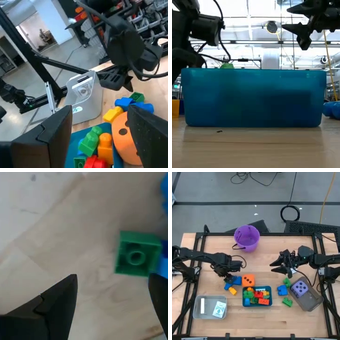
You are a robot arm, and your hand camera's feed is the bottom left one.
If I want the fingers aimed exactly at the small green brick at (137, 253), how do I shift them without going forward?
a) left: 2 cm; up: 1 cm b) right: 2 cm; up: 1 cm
b
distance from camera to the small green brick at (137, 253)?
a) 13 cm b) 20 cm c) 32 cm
a
